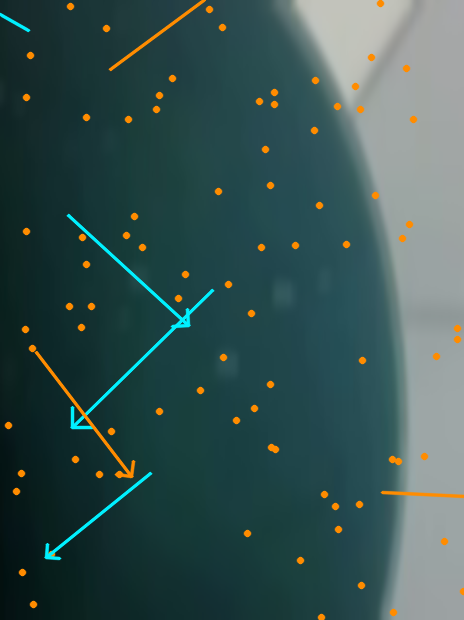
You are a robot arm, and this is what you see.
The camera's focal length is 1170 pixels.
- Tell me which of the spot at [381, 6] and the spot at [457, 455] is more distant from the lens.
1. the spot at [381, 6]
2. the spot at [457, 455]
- 1
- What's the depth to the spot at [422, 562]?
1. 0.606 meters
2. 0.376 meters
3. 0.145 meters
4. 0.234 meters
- 2
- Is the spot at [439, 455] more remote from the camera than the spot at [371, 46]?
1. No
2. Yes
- 1
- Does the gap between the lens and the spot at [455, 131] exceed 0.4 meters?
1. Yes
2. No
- 1
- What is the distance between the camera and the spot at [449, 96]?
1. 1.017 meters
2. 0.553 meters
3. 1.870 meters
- 2
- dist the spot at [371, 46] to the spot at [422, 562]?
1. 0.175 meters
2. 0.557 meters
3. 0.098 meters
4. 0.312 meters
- 4
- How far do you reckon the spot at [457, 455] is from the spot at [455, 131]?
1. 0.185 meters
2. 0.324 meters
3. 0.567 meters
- 1
